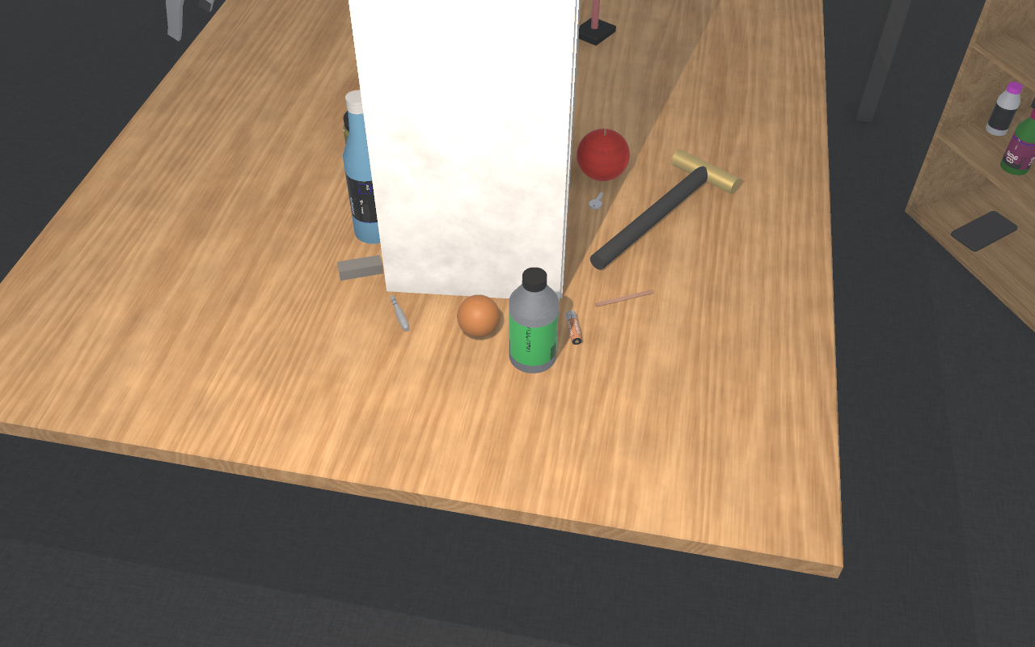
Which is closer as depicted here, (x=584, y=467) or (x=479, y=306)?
(x=584, y=467)

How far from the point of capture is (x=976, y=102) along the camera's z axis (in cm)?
220.9

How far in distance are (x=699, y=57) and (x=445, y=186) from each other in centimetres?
76.4

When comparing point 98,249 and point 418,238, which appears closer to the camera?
point 418,238

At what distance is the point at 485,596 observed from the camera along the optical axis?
1703 millimetres

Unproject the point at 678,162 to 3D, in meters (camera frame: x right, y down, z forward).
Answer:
(0.252, -0.252, 1.525)

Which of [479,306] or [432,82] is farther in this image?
[479,306]

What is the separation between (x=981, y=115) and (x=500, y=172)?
1.558m

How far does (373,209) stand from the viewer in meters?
1.369

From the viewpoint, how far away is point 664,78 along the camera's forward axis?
1713 mm

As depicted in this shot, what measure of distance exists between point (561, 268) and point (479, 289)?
4.71 inches

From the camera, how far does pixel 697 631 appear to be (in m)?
1.662

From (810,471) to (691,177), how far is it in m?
0.526

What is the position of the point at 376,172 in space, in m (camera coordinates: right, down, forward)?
(-0.174, -0.186, 1.197)

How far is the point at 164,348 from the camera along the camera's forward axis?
1.274 m

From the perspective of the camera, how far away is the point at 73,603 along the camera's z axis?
169.0cm

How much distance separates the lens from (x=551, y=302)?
1180mm
